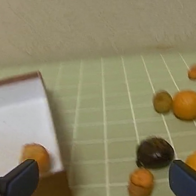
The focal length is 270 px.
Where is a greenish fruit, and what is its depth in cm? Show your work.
Position in the image: (162, 101)
Edge pixels: (162, 90), (162, 113)
Apparent span = 113 - 90 = 23 px
Physical span ≈ 3.0 cm
Distance from the camera = focal length * physical span / apparent span = 270 * 3.0 / 23 = 35.2 cm
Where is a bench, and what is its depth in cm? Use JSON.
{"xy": [105, 120], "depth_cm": 35.0}
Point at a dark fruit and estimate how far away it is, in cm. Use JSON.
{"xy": [155, 153], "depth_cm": 26.1}
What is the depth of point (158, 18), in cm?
51.1
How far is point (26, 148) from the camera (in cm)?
26.9
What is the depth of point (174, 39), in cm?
53.4
